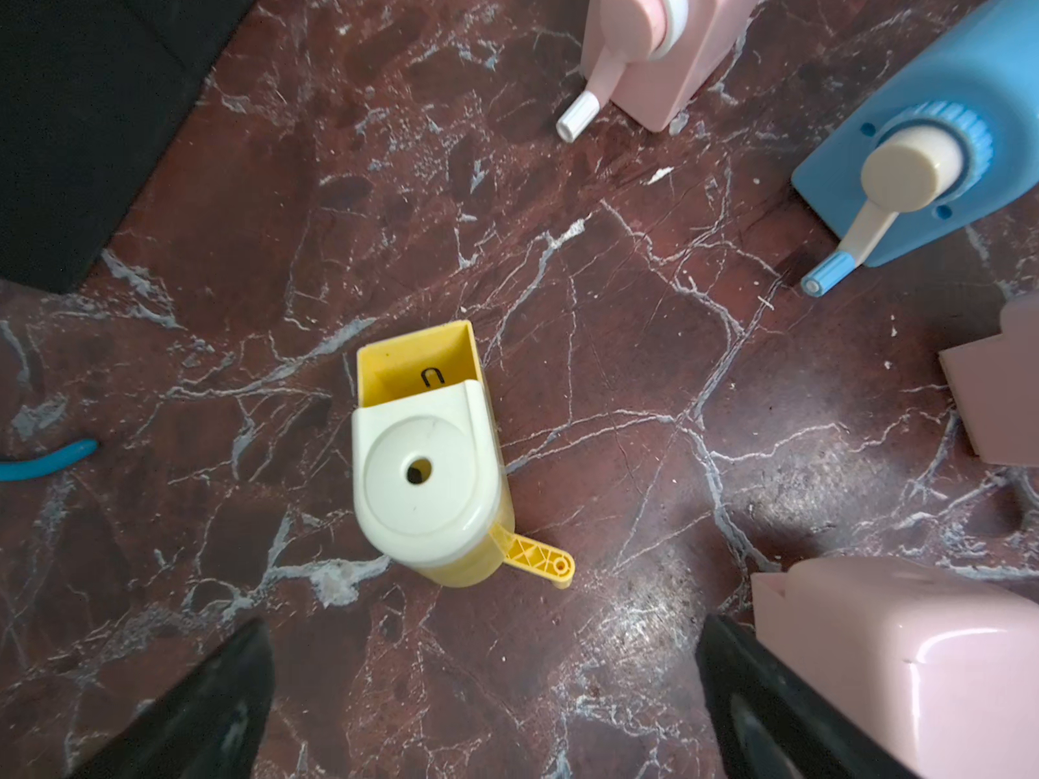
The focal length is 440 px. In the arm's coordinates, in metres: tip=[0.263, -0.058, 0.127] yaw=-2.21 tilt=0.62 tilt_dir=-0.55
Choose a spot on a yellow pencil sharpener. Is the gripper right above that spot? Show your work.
Yellow pencil sharpener: at (433, 504)
Going straight down, the gripper lands at: (500, 552)
Gap right in the image ≈ -0.018 m
Gap up in the image ≈ 0.023 m
Image right, in the arm's axes = (cos(yaw), sin(yaw)) = (cos(-2.21), sin(-2.21)) = (-0.597, -0.803)
Image up, in the arm's axes = (-sin(yaw), cos(yaw)) = (0.803, -0.597)
Move = gap right × image right + gap up × image up = -0.018 × (-0.597, -0.803) + 0.023 × (0.803, -0.597) = (0.029, 0.001) m
Goal = tip + move = (0.263, -0.058) + (0.029, 0.001) = (0.292, -0.057) m
Distance to move = √(0.029² + 0.001²) = 0.029 m
Lined up (within 0.02 m)? 0.029 ≥ 0.02, so no
